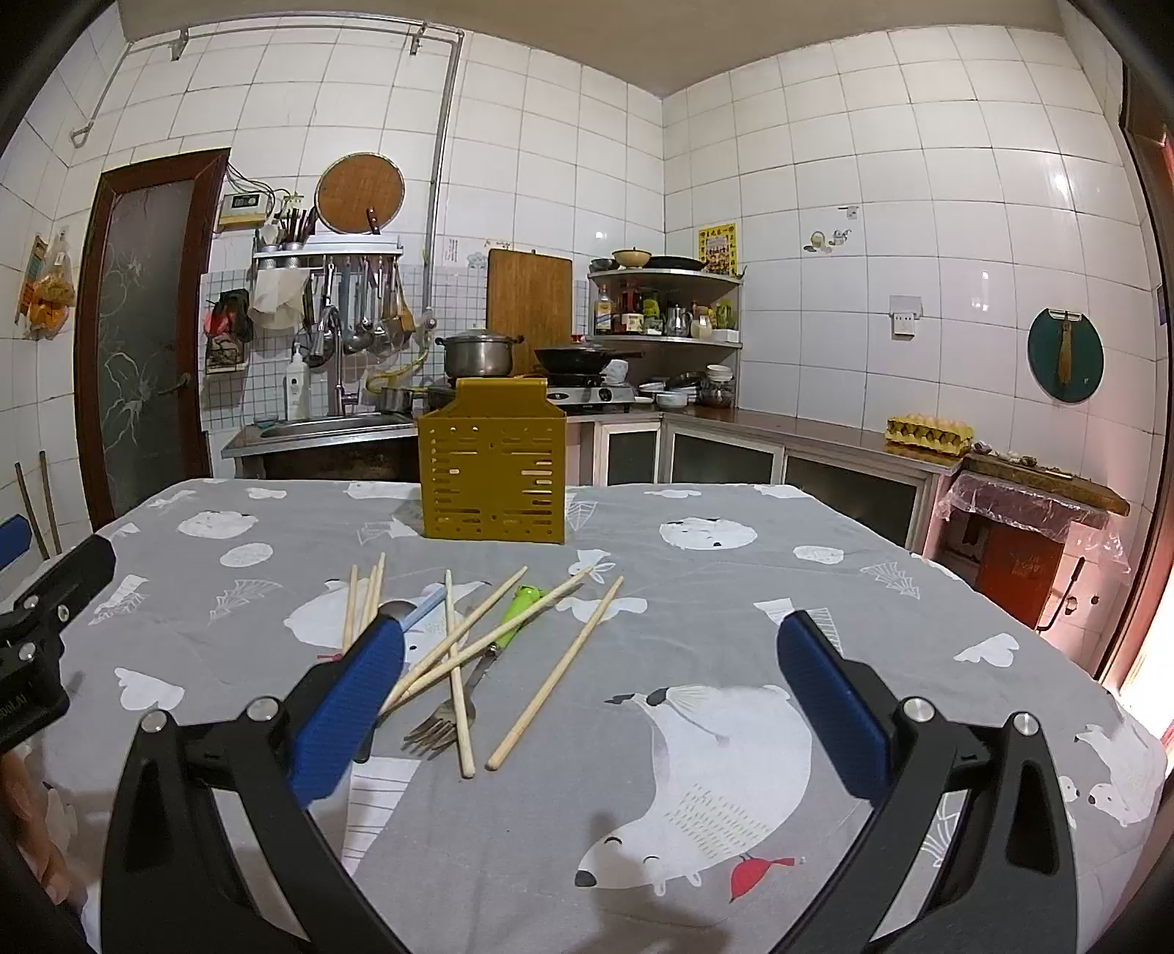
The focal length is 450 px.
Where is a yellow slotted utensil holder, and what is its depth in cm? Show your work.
Pixel: (492, 464)
Endpoints: (419, 460), (565, 460)
Span in pixels = 565 - 419 = 146 px
True span: about 15.2 cm
Distance from the camera = focal length * true span / span in pixels = 450 * 15.2 / 146 = 46.8 cm
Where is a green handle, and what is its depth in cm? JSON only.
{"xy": [516, 606], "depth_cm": 32.7}
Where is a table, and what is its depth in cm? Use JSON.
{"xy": [734, 588], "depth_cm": 37.4}
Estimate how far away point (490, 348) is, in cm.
147.5
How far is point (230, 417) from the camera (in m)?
1.296
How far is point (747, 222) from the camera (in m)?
1.875
